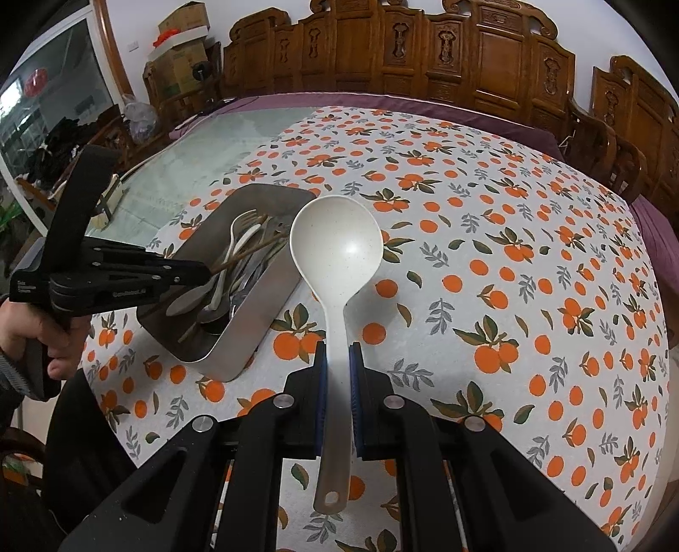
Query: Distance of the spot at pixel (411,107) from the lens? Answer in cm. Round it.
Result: Roughly 85 cm.
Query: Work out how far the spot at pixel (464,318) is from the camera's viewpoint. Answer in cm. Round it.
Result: It's about 22 cm away.
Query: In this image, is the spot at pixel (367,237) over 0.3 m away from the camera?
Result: No.
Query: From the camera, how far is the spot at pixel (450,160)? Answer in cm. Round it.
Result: Approximately 38 cm.
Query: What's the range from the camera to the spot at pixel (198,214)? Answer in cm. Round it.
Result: I'd estimate 37 cm.
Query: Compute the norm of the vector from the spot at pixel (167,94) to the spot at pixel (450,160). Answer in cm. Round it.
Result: I'd say 195 cm.
